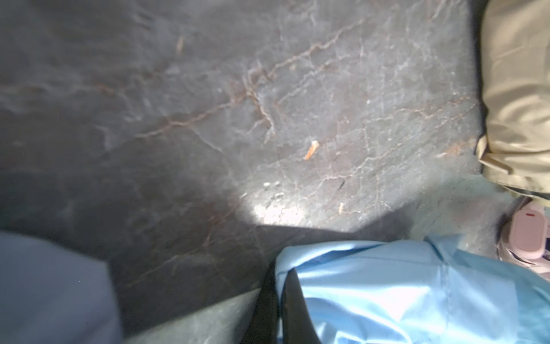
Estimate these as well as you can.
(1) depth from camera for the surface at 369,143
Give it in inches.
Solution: 3.8 inches, roughly.
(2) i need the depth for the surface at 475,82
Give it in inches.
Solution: The surface at 475,82 sits about 4.9 inches away.
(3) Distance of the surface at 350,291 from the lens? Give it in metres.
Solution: The camera is 0.098 metres from the surface at 350,291.
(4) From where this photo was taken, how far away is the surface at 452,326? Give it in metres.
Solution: It's 0.105 metres away.
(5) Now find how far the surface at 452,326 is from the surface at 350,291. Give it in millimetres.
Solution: Roughly 63 millimetres in a straight line.
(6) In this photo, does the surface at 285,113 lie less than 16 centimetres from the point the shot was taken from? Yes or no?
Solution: Yes
